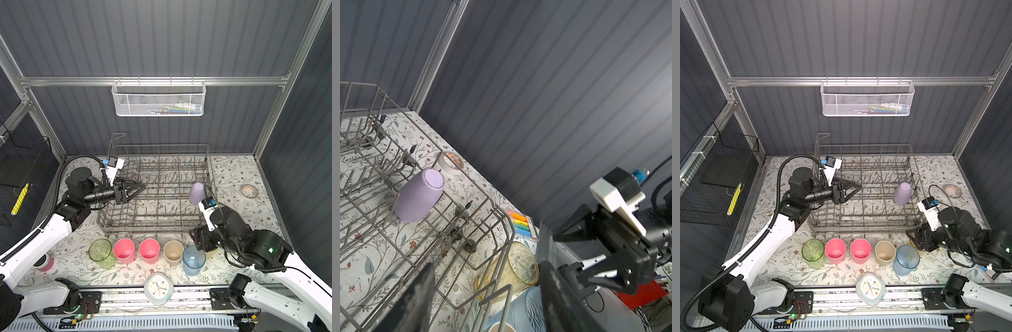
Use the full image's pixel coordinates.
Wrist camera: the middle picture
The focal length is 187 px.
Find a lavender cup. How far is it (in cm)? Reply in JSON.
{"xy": [420, 198], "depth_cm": 36.8}
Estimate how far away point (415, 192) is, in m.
0.365
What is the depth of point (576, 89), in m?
0.607
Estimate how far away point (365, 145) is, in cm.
50.7
